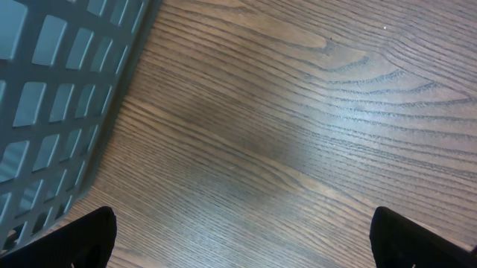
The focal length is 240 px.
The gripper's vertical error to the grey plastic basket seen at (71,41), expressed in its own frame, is six centimetres up.
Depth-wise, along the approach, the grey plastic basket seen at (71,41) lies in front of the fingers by eight centimetres.
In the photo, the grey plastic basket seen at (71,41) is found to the left of the gripper.
